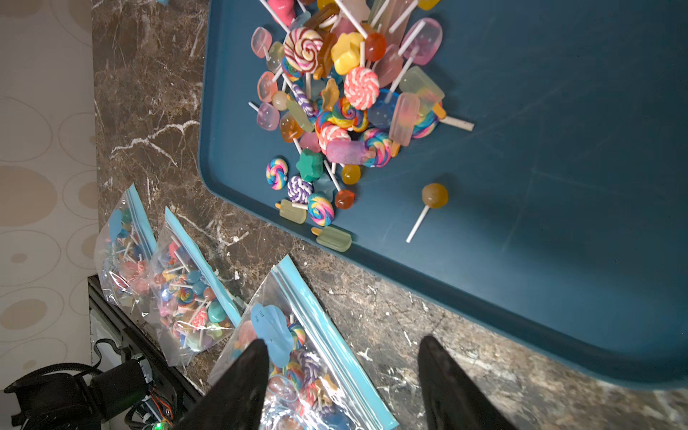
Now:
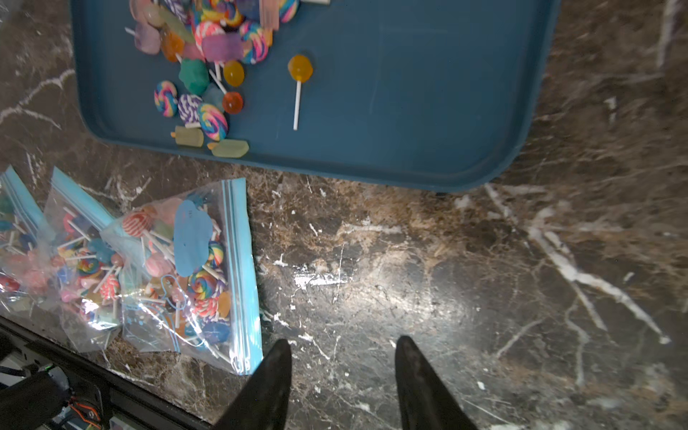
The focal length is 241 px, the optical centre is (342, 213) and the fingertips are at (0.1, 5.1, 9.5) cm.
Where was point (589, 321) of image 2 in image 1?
out of view
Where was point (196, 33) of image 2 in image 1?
[321, 133]
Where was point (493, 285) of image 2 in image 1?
out of view
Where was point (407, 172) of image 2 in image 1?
[538, 322]
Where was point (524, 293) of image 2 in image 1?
out of view
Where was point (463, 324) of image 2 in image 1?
out of view
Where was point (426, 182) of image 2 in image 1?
[554, 351]
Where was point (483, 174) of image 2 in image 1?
[643, 380]
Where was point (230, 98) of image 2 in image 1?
[343, 196]
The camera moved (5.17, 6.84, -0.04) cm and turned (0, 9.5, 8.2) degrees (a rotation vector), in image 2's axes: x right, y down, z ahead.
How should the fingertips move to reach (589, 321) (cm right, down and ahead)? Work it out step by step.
Match in image 1: out of view, so can't triangulate
Estimated depth ~ 13.3 cm
Right of the camera ~ 13.7 cm
Down from the camera ~ 5.6 cm
Offset = (right, down, depth) - fingertips = (13.7, 5.6, 13.3) - (0.1, 5.1, 9.5) = (13.6, 0.5, 3.8) cm
If I closed now, would that point be between the fingertips? no
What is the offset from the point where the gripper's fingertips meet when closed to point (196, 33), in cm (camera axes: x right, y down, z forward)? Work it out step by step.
Match in image 1: (321, 133)
Lens distortion: small
With the camera's turn undone = (321, 133) rotated by (0, -9.5, -8.2) degrees = (268, 137)
Disparity in y = 137 - 33 = 104 px
Pixels from centre = 137 - 213 = -76 px
Depth = (focal length * move down - pixels from centre * move ahead) / disparity = (241 * 6.84 - (-76) * (-0.04)) / 104 = (1648.44 - 3.04) / 104 = 1645.4 / 104 = 15.8 cm
Right of the camera ~ -9.5 cm
Down from the camera ~ -11.0 cm
Offset = (right, down, depth) - fingertips = (-9.5, -11.0, 15.8) - (0.1, 5.1, 9.5) = (-9.6, -16.1, 6.3) cm
If I closed now, would that point be between the fingertips? no
